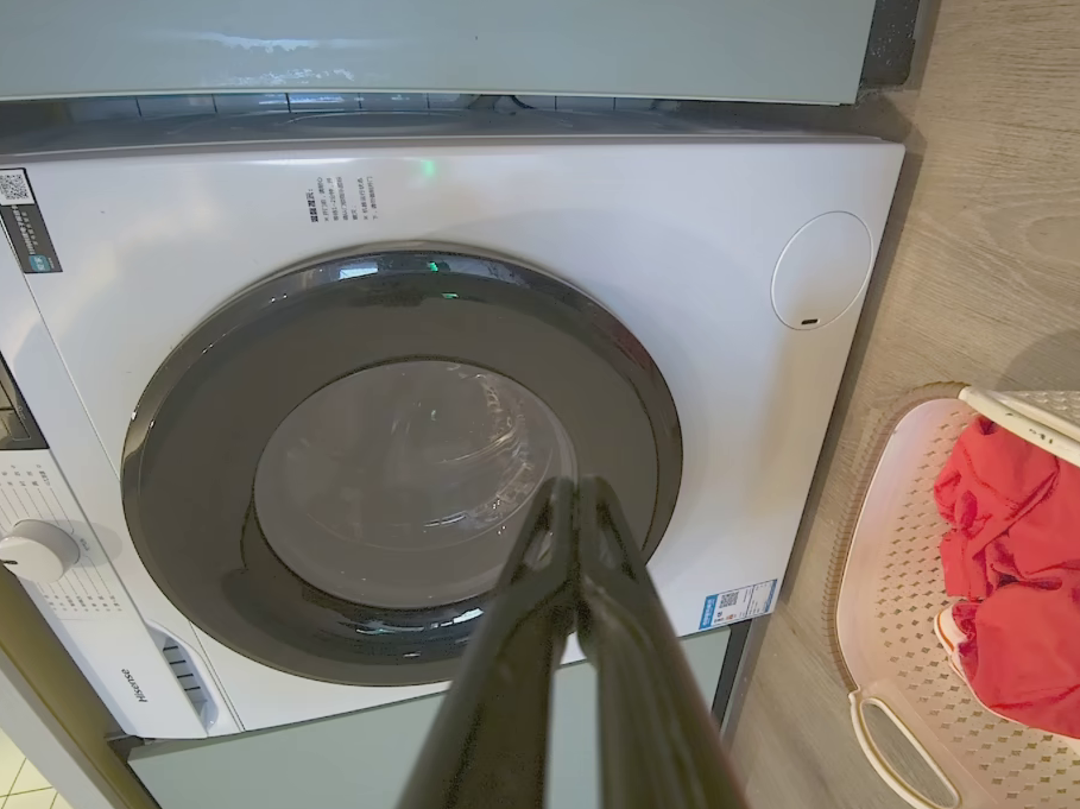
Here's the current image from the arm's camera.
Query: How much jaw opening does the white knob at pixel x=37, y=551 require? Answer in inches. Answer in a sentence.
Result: The span of the white knob at pixel x=37, y=551 from edge to edge is 2 inches.
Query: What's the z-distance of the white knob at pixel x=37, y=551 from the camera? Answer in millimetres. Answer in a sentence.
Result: From the lens, the white knob at pixel x=37, y=551 is about 466 millimetres away.
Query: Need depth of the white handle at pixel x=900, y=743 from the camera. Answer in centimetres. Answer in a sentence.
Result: Along the camera's viewing axis, the white handle at pixel x=900, y=743 is 46 centimetres out.
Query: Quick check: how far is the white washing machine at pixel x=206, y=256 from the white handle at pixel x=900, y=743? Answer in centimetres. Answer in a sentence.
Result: The real-world distance between the white washing machine at pixel x=206, y=256 and the white handle at pixel x=900, y=743 is approximately 65 centimetres.
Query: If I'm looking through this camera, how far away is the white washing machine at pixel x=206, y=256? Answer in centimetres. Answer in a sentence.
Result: From the lens, the white washing machine at pixel x=206, y=256 is about 41 centimetres away.
